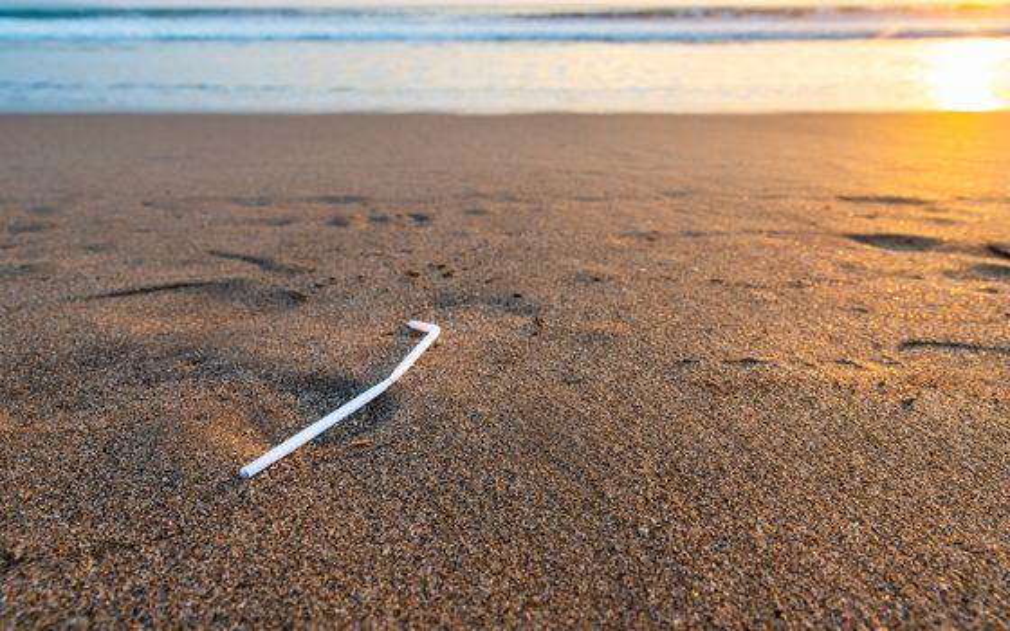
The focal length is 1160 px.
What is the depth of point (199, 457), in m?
0.541
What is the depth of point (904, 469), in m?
0.534
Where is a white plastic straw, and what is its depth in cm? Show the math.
Position in the image: (347, 406)
Edges: (242, 478), (440, 332)
Size in the image = √((440 − 242)² + (478 − 332)²) = 246 px
Real size ≈ 11.5 cm
Depth = focal length × real size / size in the image = 1160 × 11.5 / 246 = 54.2 cm
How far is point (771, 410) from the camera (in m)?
0.578
